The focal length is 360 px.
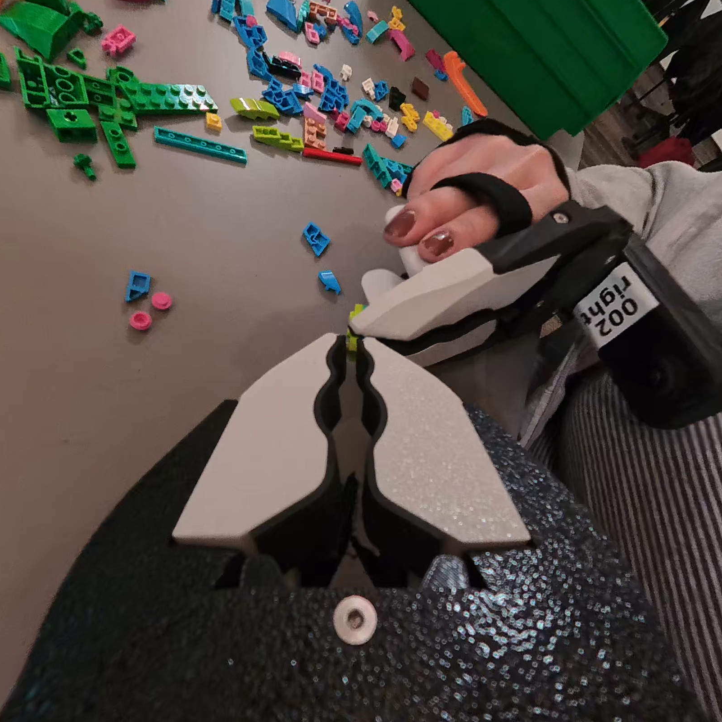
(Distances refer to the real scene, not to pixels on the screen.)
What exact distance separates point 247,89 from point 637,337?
0.273 m

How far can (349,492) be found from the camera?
182mm

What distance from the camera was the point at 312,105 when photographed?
26.7 cm

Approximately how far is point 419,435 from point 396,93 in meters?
0.343

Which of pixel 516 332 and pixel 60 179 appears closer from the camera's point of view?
pixel 60 179

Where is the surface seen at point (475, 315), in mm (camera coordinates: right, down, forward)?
(54, -21, 174)

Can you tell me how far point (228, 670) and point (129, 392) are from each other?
13.4cm

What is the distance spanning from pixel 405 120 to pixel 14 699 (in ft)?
1.233

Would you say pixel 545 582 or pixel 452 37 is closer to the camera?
pixel 545 582

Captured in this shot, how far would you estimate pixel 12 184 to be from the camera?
151mm

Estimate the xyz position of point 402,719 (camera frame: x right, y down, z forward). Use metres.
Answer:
(0.005, 0.041, 0.040)

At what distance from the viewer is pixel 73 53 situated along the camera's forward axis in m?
0.181

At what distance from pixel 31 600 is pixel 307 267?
18.5cm

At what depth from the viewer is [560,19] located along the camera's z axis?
1.211 ft

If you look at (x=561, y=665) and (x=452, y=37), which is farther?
(x=452, y=37)

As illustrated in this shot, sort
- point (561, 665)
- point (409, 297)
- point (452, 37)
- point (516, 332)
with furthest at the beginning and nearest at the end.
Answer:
point (452, 37) → point (516, 332) → point (409, 297) → point (561, 665)

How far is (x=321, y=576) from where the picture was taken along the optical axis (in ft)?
0.532

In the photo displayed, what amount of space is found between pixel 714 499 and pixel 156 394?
25.7 centimetres

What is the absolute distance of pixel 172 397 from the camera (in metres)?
0.155

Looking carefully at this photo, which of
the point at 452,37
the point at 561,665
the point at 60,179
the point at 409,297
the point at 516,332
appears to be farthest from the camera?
the point at 452,37

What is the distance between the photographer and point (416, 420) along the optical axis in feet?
0.293

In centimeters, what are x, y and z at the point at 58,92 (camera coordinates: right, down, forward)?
(-14.0, -12.3, 16.7)

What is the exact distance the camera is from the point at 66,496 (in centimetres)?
12.7
